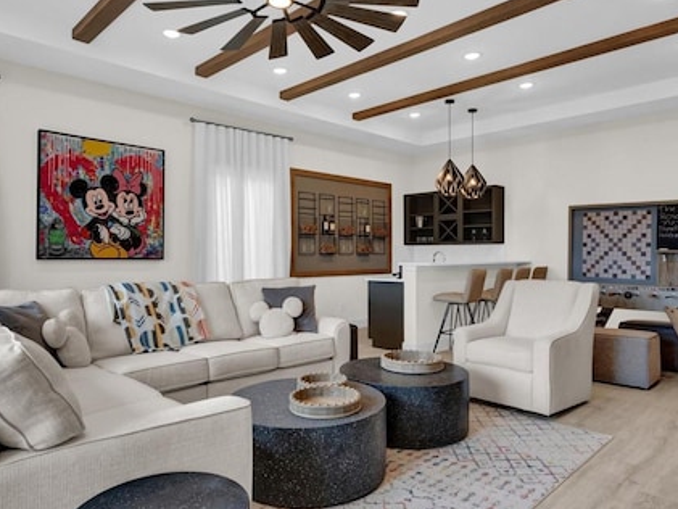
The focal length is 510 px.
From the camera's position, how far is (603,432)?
10.6ft

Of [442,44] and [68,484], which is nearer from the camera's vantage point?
[68,484]

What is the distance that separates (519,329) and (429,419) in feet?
4.98

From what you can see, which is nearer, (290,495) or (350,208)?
(290,495)

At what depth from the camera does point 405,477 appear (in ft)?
8.47

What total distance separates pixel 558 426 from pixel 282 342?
2007 millimetres

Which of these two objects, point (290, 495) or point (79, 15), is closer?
point (290, 495)

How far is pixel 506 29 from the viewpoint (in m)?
4.03

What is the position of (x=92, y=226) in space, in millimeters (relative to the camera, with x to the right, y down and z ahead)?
(-2244, -255, 4619)

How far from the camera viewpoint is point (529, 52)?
4.47 meters

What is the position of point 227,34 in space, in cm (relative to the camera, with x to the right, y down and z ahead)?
(-89, -176, 409)

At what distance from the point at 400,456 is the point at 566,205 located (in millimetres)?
4908

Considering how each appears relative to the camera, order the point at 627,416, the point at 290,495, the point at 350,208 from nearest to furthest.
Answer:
1. the point at 290,495
2. the point at 627,416
3. the point at 350,208

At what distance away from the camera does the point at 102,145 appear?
4685mm

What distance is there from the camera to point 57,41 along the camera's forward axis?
3.99m

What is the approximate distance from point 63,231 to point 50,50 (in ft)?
4.84

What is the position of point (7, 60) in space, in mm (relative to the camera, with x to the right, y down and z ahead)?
(-2736, -1598, 4183)

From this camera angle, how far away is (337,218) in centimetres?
700

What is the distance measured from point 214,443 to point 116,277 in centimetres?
352

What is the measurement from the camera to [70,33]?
402cm

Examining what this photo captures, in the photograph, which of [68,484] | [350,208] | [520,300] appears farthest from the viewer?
[350,208]

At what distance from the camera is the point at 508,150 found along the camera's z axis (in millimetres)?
7169

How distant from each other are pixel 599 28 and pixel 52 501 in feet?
14.9
